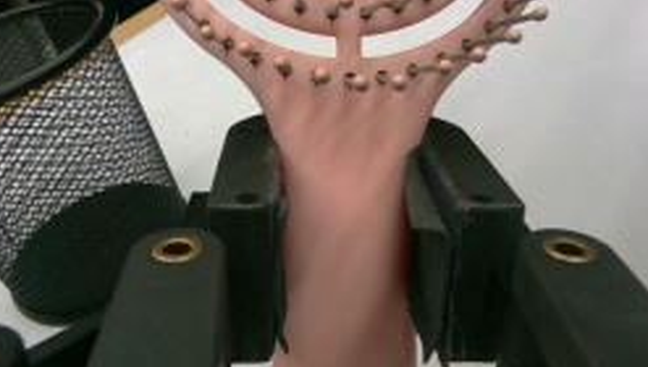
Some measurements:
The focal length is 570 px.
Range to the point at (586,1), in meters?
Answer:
Its depth is about 0.347 m.
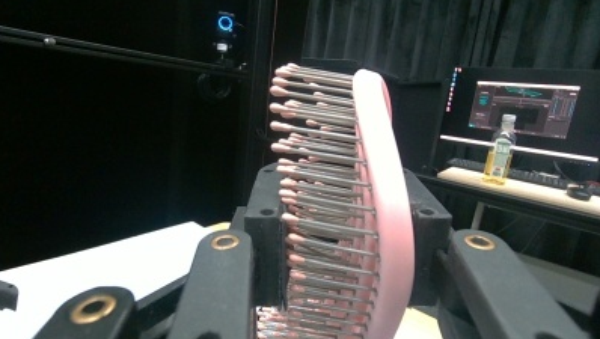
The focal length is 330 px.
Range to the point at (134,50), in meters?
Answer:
Its depth is about 1.163 m.
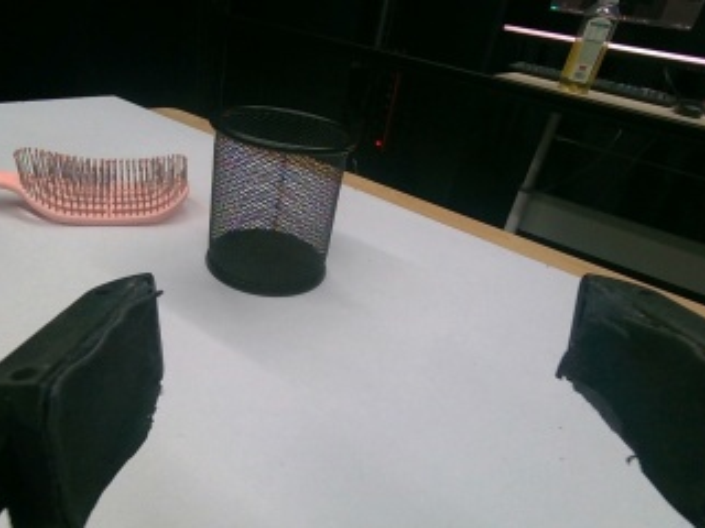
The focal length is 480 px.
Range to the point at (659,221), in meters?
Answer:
Its depth is about 1.576 m.
